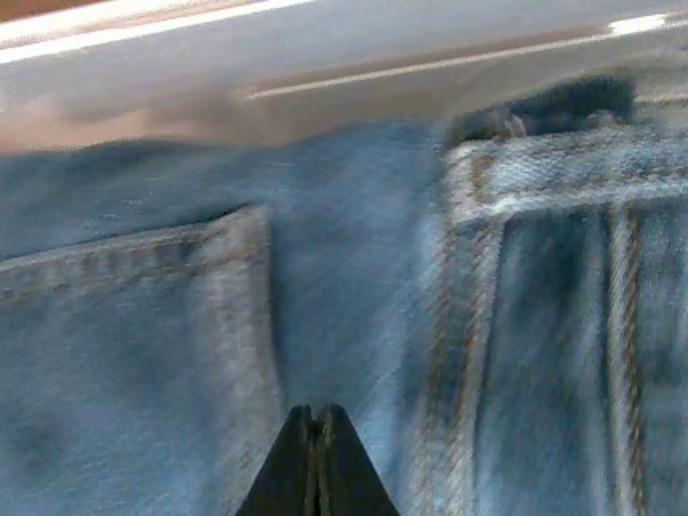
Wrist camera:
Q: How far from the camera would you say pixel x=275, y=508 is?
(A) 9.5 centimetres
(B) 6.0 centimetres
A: (B) 6.0 centimetres
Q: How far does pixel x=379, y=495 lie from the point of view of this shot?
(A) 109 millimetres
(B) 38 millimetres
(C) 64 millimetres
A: (C) 64 millimetres
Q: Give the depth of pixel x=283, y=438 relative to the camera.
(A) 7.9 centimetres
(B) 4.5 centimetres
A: (A) 7.9 centimetres
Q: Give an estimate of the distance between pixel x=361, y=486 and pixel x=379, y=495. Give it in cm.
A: 0.3 centimetres
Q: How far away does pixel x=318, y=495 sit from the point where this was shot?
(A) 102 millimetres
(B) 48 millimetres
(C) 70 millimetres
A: (C) 70 millimetres
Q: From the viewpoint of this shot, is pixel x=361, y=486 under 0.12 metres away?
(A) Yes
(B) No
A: (A) Yes
